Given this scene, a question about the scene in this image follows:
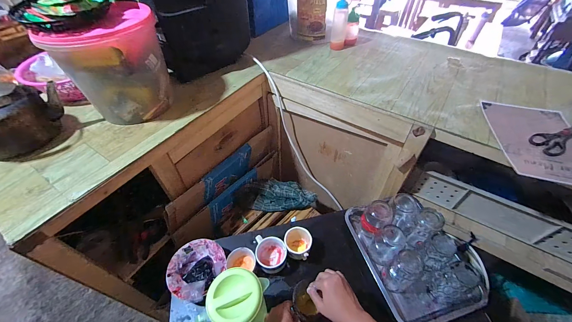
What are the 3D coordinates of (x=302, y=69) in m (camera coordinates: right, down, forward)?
(0.061, -0.336, 0.883)

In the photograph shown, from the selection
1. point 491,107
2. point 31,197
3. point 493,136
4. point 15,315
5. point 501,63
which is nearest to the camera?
point 31,197

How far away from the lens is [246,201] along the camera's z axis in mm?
980

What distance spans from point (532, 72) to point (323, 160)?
2.605ft

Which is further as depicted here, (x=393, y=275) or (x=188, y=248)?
(x=188, y=248)

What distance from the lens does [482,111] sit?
2.320 ft

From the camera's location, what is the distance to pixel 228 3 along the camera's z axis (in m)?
0.757

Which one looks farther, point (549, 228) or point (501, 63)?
point (501, 63)

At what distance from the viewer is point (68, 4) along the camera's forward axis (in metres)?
0.548

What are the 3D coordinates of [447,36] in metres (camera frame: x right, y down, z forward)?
(0.733, -0.567, 1.097)

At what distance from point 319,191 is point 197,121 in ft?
2.183

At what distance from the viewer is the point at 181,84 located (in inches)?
31.35

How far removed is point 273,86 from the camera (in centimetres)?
88.8

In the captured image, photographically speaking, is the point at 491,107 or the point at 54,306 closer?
the point at 491,107

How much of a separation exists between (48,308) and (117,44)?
1.648 meters

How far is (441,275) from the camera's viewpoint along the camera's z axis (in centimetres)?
60.7

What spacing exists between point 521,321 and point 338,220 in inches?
43.49

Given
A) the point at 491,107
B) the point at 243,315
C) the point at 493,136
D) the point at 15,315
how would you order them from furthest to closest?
the point at 15,315
the point at 491,107
the point at 493,136
the point at 243,315

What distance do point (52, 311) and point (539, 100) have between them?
94.57 inches

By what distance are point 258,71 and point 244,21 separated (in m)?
0.171

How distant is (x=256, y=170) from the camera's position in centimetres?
103.0

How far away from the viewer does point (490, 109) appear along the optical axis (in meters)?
0.707

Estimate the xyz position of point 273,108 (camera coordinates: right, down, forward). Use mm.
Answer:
(-53, -215, 981)
